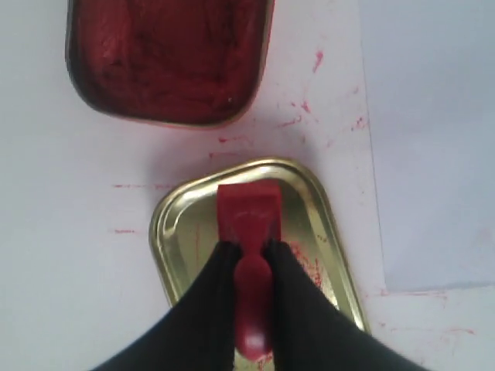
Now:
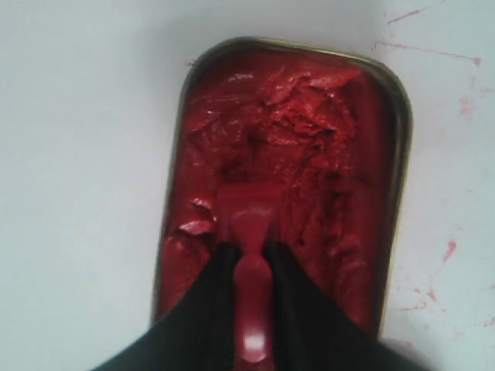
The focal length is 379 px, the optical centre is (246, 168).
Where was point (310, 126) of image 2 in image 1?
out of view
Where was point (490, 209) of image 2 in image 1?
[347, 20]
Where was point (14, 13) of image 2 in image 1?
out of view
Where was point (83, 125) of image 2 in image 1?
out of view
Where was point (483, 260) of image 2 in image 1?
[345, 69]
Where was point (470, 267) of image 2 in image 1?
[335, 77]
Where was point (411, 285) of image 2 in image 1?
[287, 102]
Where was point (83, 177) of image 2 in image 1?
out of view
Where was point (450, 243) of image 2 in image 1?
[317, 56]
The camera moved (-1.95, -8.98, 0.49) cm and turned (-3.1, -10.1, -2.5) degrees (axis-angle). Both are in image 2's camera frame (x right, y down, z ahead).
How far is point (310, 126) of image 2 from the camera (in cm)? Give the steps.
Same point in image 1: out of view, so can't triangulate
Depth ≈ 11.5 cm
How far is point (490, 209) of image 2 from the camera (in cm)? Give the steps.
Same point in image 1: (347, 20)
Lens distortion: small
With the camera's turn undone = (347, 20) rotated by (3.1, 10.1, 2.5) degrees = (434, -9)
Parallax in y = -9 - 209 = -218 px
Pixels from centre = -9 - 168 = -177 px
Depth = (focal length · move down - pixels from centre · move ahead) / parallax = (379 · (-8.98) - (-177) · 0.49) / (-218) = (-3403.42 - (-86.73)) / (-218) = -3316.69 / (-218) = 15.2 cm
